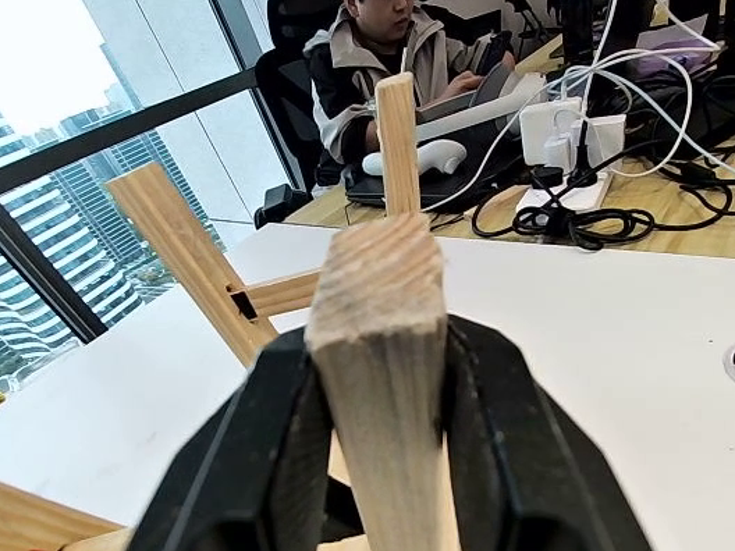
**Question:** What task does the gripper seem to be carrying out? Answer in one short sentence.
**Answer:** It seems to be assembling a wooden frame or piece of furniture.

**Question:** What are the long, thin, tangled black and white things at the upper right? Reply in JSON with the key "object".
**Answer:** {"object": "cables"}

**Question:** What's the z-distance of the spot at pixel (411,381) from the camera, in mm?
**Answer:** 74 mm.

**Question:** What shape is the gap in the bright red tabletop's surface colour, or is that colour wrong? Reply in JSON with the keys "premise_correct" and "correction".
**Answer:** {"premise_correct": false, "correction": "The tabletop is white, not bright red."}

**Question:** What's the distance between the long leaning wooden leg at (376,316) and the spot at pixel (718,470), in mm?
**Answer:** 274 mm.

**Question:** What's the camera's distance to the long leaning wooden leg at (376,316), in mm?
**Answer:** 70 mm.

